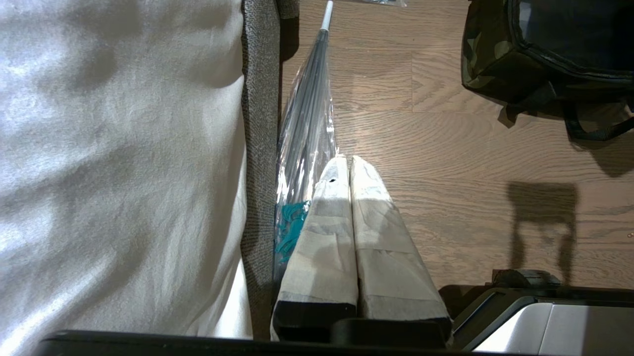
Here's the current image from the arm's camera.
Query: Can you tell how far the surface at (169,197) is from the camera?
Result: Approximately 16.4 centimetres.
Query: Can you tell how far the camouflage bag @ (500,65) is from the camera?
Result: Approximately 54.6 centimetres.
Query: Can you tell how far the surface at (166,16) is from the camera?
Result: Approximately 16.6 centimetres.
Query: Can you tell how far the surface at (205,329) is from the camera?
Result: Approximately 24.0 centimetres.
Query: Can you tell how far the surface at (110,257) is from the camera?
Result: Approximately 12.6 centimetres.
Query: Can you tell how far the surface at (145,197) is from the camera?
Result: Approximately 14.7 centimetres.
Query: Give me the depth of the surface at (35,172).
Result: Its depth is about 9.9 centimetres.
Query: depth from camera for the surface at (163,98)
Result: Somewhere near 16.5 centimetres.
